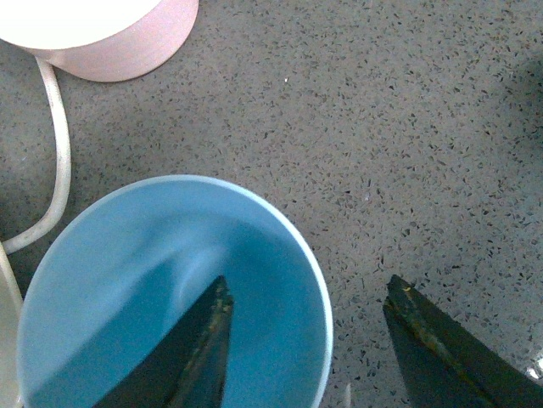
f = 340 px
| farther from viewpoint the surface at [512, 282] vs the surface at [243, 21] | The surface at [243, 21] |
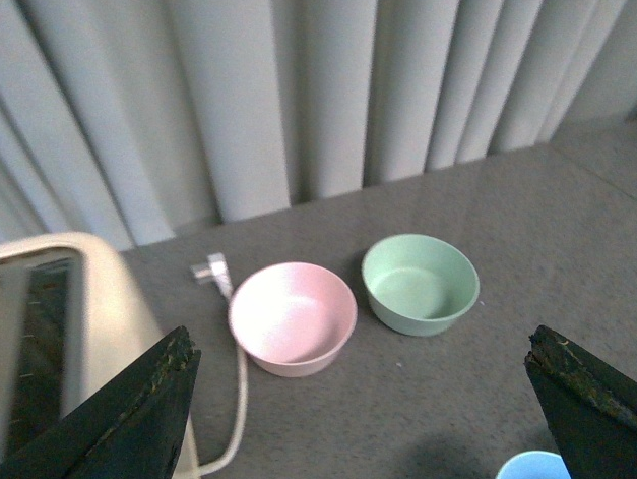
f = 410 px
| farther from viewpoint the surface at [96, 43] vs the plug at pixel [210, 270] | The plug at pixel [210, 270] |
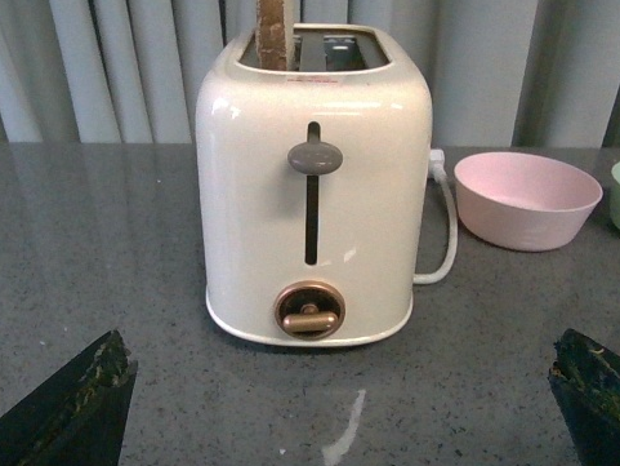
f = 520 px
| farther from viewpoint the surface at [384, 103] vs the surface at [391, 354] | The surface at [391, 354] |
